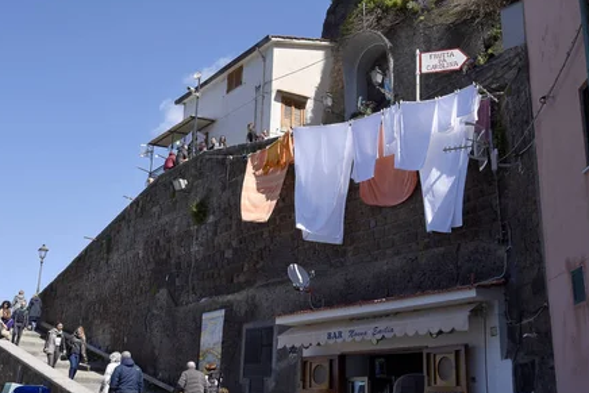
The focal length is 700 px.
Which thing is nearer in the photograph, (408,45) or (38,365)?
(38,365)

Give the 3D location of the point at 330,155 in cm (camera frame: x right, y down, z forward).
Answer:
(63, -71, 1236)

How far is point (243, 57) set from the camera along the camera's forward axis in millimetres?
24519

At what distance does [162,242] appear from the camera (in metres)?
17.9

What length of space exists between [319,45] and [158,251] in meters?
9.82

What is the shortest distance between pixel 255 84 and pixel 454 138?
14080 mm

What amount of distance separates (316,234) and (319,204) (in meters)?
0.53

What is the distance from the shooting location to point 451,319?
926cm

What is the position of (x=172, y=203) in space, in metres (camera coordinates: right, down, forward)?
(-3.11, 0.17, 17.95)

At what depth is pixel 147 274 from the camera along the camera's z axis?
18.0 m

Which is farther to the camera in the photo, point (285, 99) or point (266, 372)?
point (285, 99)

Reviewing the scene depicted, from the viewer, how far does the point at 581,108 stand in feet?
23.9

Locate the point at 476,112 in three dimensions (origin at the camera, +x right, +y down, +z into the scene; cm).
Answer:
(265, -122, 1027)

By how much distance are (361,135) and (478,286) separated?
366 cm

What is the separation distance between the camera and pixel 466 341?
31.8 feet

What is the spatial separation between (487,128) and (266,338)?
5.92 m

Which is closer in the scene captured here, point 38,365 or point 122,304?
point 38,365

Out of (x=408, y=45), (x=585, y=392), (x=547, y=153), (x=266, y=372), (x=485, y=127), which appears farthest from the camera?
(x=408, y=45)

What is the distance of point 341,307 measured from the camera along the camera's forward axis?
11.1 metres

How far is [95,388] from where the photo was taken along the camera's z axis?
14622mm

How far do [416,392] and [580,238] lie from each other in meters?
3.31

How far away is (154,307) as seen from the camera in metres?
17.3

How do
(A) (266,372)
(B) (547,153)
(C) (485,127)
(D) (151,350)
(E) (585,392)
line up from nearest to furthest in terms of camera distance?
1. (E) (585,392)
2. (B) (547,153)
3. (C) (485,127)
4. (A) (266,372)
5. (D) (151,350)
